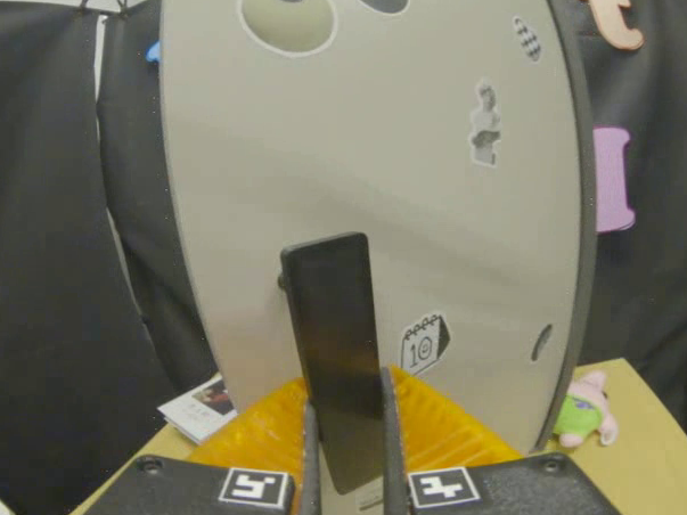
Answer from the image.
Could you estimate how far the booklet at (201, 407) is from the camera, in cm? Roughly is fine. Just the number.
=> 67
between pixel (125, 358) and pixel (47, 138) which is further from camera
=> pixel (125, 358)
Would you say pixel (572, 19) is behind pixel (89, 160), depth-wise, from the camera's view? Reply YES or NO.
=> NO
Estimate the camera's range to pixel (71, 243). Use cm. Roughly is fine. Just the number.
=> 79
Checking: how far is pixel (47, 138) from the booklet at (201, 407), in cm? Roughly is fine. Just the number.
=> 88
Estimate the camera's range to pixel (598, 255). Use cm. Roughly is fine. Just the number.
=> 81
